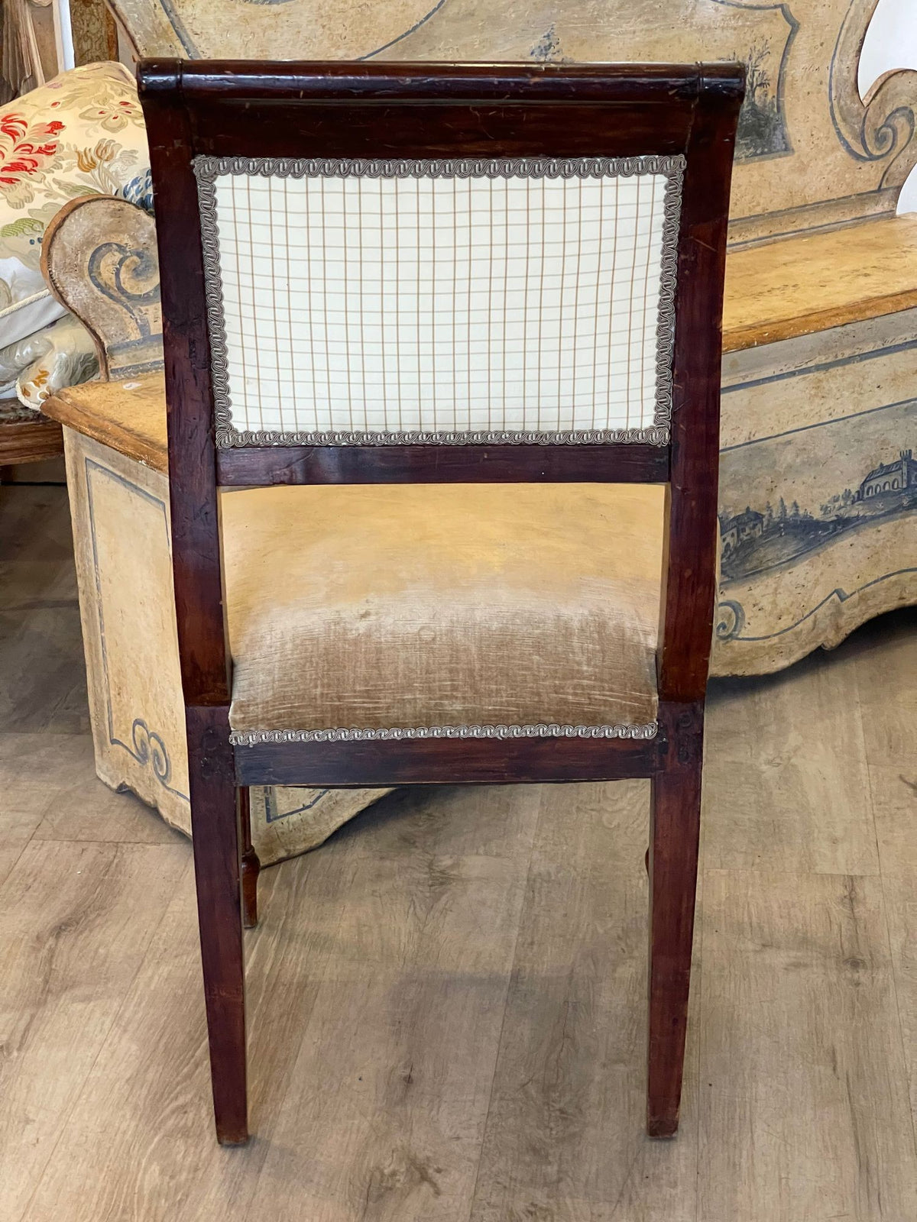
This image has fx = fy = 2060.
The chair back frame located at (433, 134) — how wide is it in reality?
approx. 0.42 meters
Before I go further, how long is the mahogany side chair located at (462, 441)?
approx. 0.85 meters
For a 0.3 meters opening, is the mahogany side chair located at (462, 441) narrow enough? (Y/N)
N
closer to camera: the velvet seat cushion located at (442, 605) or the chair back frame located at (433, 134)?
the chair back frame
